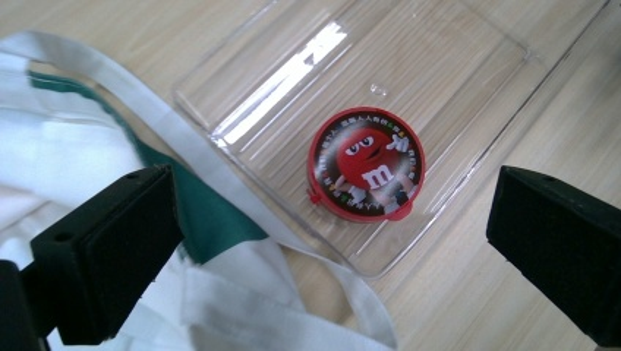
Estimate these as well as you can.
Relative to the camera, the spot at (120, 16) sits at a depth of 27.5 cm.
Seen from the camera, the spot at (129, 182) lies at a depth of 8.0 cm.
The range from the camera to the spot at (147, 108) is 25.6 cm.
